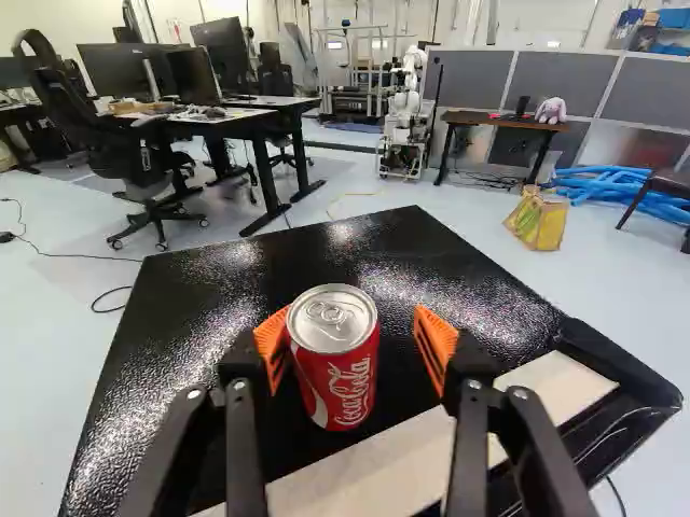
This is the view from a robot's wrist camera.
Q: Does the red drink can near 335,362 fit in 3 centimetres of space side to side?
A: No.
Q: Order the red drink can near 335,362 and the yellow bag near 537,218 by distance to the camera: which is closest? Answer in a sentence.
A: Out of the red drink can near 335,362 and the yellow bag near 537,218, closest to the camera is the red drink can.
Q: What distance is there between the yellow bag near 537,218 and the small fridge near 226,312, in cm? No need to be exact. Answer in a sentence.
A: Going straight from the yellow bag near 537,218 to the small fridge near 226,312 covers 212 centimetres.
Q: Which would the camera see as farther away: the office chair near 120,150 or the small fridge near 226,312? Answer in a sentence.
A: Seen from the camera, of the office chair near 120,150 and the small fridge near 226,312 the further one is the office chair.
